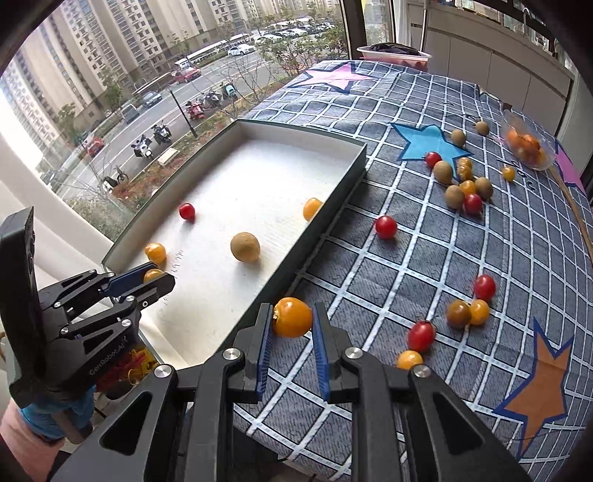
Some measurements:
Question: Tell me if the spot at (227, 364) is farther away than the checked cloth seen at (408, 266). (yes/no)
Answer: No

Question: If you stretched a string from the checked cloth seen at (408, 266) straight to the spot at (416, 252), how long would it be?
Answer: My estimate is 0.7 inches.

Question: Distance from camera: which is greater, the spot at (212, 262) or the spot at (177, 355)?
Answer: The spot at (212, 262) lies farther out.

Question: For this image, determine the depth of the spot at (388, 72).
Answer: About 15.9 inches from the camera.

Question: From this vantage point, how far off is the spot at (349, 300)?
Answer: About 7.2 inches.

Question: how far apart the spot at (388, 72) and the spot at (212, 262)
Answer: The distance is about 23.6 inches.

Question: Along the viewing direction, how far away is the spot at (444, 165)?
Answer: Close to 8.0 inches.

